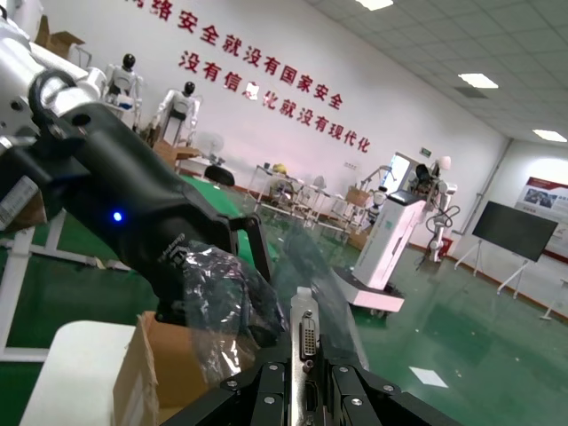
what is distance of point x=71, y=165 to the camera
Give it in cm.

approx. 20.6 cm

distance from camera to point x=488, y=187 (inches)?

approx. 328.0 in

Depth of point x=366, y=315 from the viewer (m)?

approx. 3.301 m

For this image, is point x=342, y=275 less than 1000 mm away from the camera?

no

